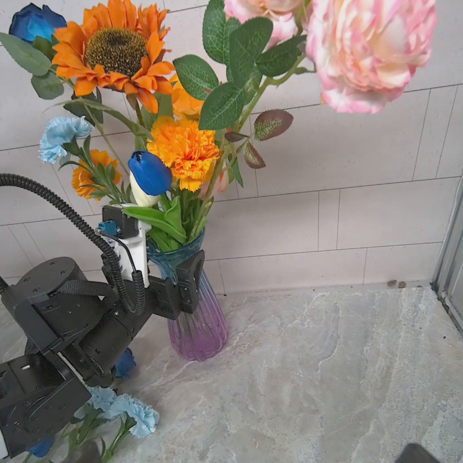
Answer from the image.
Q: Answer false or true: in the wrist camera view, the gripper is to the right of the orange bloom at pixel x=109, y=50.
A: true
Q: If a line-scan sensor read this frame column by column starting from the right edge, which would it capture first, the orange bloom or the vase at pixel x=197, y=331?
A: the vase
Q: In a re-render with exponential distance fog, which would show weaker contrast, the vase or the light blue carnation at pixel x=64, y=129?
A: the vase
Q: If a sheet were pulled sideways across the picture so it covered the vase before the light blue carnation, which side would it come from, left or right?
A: right
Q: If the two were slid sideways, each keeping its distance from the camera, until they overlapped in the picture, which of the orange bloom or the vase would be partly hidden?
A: the vase
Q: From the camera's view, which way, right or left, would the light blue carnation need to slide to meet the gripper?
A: right
